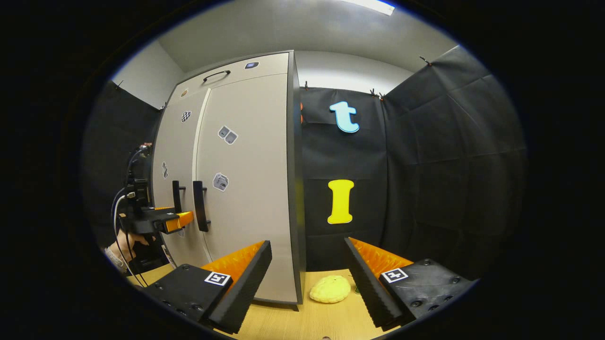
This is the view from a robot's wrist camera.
camera range to the spot at (251, 100)	326 mm
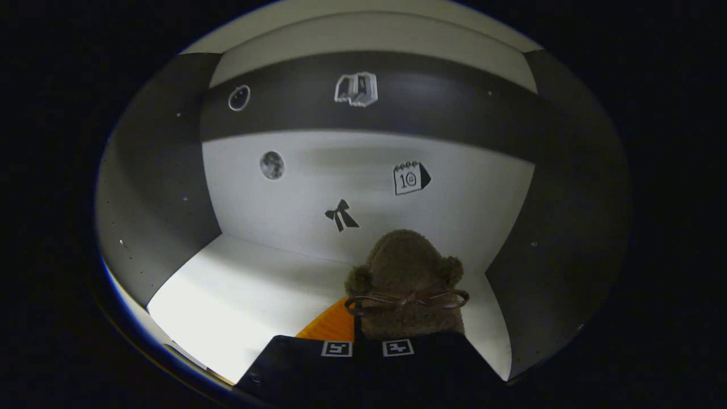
camera range to the spot at (296, 281)	218 mm
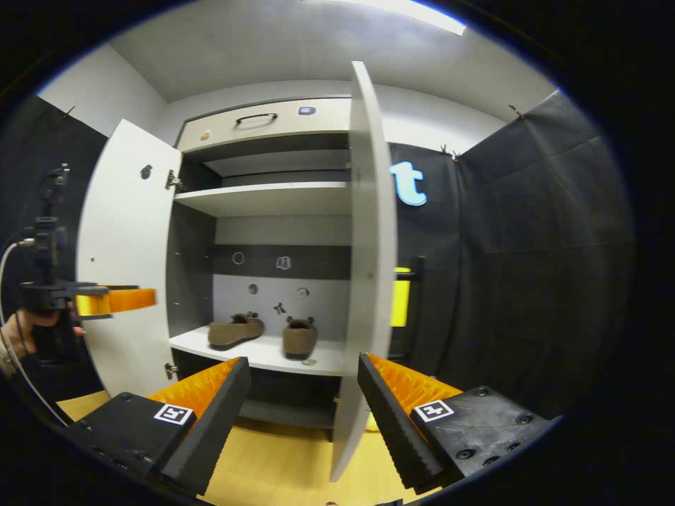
camera range to the spot at (256, 395)	484 mm
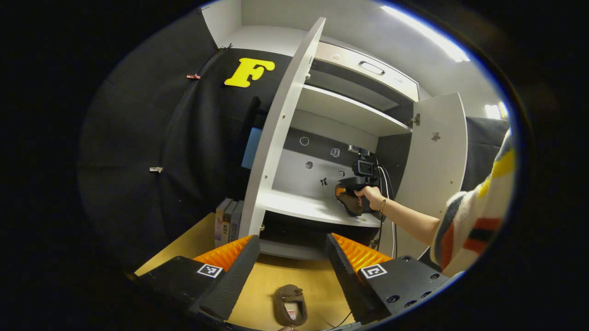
camera range to the wooden floor at (294, 276)	423 mm
